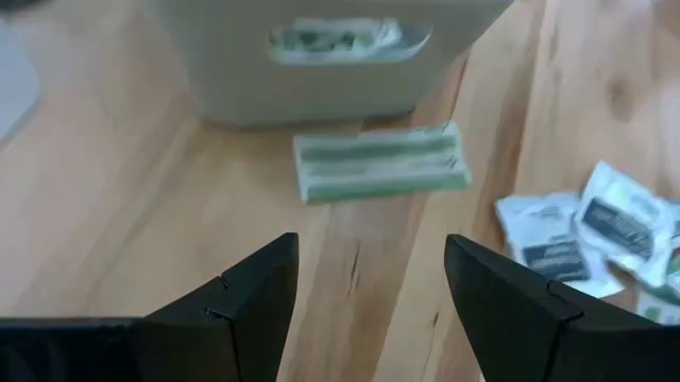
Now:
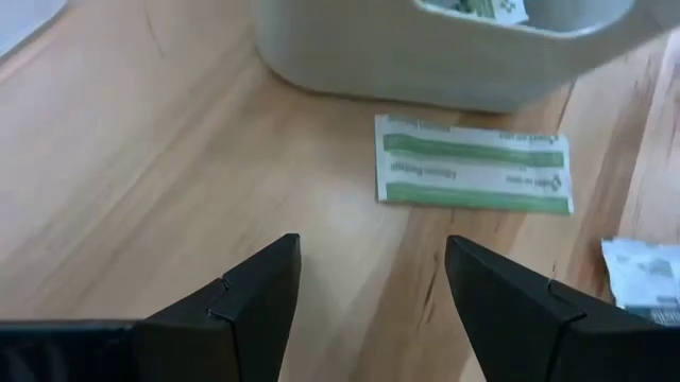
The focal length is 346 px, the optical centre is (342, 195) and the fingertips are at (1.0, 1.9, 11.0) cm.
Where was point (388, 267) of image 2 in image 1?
[318, 252]
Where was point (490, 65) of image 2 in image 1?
[363, 84]
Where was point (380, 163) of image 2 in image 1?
[301, 173]
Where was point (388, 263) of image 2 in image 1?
[317, 249]
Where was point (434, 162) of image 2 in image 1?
[346, 164]
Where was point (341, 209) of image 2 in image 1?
[274, 212]
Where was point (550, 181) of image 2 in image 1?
[447, 161]
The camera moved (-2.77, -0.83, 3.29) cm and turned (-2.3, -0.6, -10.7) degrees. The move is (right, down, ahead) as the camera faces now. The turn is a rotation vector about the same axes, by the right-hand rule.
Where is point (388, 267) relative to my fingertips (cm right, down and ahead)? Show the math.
Same point in image 1: (318, 252)
Lens distortion: small
Without the rotation = (318, 252) rotated by (2.3, 0.6, 10.7) degrees = (313, 233)
Disparity in x = 313 - 388 = -75 px
Pixels from centre = 313 - 342 = -29 px
Depth = (focal length * move right - pixels from centre * move ahead) / disparity = (346 * (-2.77) - (-29) * 3.29) / (-75) = (-958.42 - (-95.41)) / (-75) = -863.01 / (-75) = 11.5 cm
Right of the camera = (x - centre x) * depth / focal length = (388 - 342) * 11.5 / 346 = 1.5 cm
Down from the camera = (y - centre y) * depth / focal length = (267 - 195) * 11.5 / 346 = 2.4 cm
Offset = (right, down, depth) - fingertips = (1.5, 2.4, 11.5) - (1.0, 1.9, 11.0) = (0.5, 0.5, 0.5) cm
Between the fingers? yes
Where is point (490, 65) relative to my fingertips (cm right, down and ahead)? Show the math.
Same point in image 1: (363, 84)
Lens distortion: small
Without the rotation = (363, 84) rotated by (2.3, 0.6, 10.7) degrees = (389, 75)
Disparity in x = 389 - 490 = -101 px
Pixels from centre = 389 - 342 = 47 px
Depth = (focal length * move right - pixels from centre * move ahead) / disparity = (346 * (-2.77) - 47 * 3.29) / (-101) = (-958.42 - 154.63) / (-101) = -1113.05 / (-101) = 11.0 cm
Right of the camera = (x - centre x) * depth / focal length = (490 - 342) * 11.0 / 346 = 4.7 cm
Down from the camera = (y - centre y) * depth / focal length = (65 - 195) * 11.0 / 346 = -4.1 cm
Offset = (right, down, depth) - fingertips = (4.7, -4.1, 11.0) - (1.0, 1.9, 11.0) = (3.7, -6.0, 0.0) cm
Between the fingers? no
